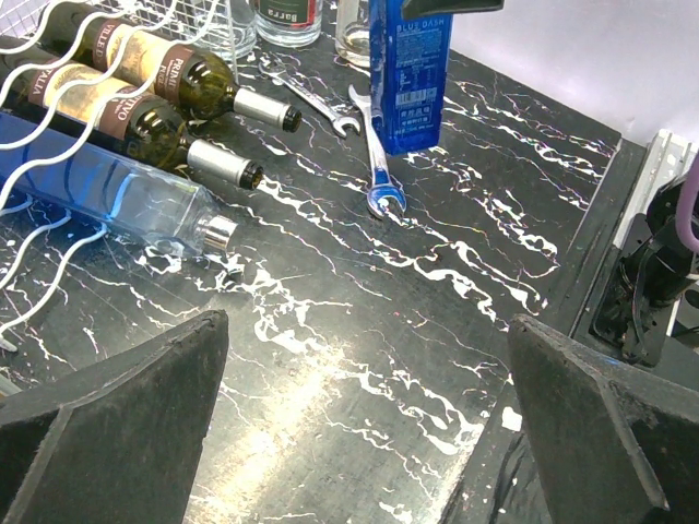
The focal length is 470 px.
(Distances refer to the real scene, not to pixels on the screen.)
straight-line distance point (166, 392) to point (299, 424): 29.3 centimeters
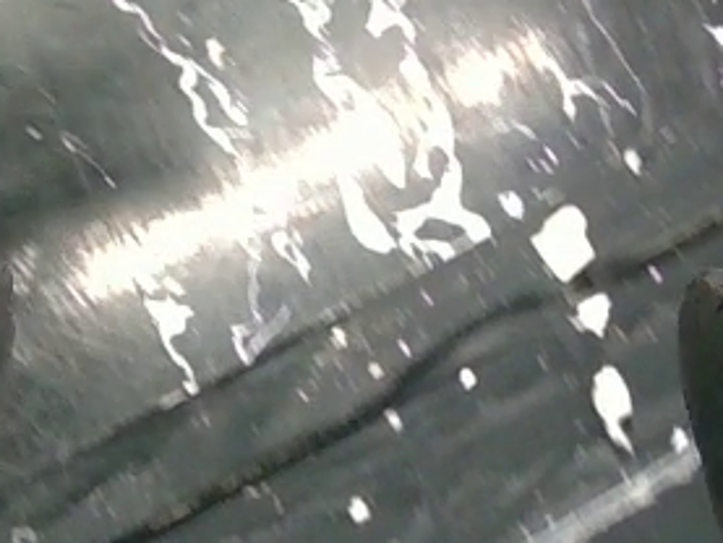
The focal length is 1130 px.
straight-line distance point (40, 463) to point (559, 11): 20.3 centimeters
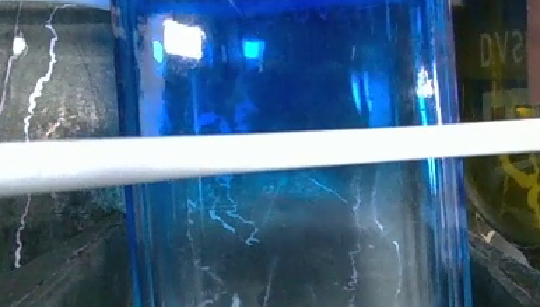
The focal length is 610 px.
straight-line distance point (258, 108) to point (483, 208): 8.2 centimeters
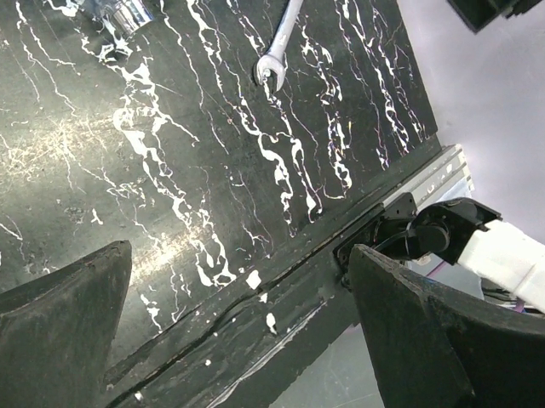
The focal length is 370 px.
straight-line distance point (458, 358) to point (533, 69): 66.4 centimeters
